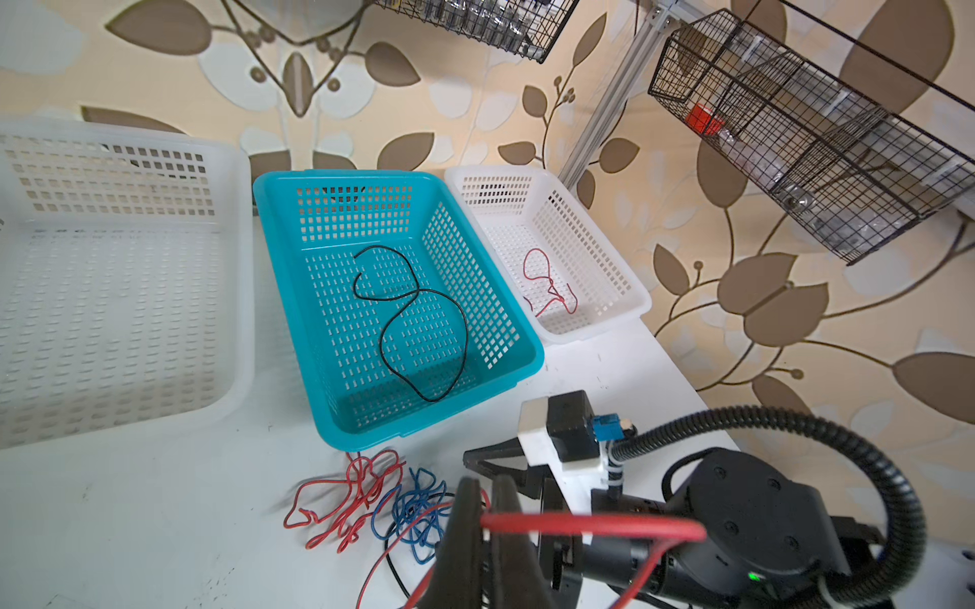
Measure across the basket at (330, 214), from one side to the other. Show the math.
Actual span ≈ 25.8 cm
Edges: (287, 319), (492, 262)
Apparent span = sqrt((492 - 287)^2 + (319 - 262)^2) = 213 px
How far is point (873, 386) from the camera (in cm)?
49.7
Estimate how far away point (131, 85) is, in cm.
37.1
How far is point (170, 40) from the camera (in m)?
0.361
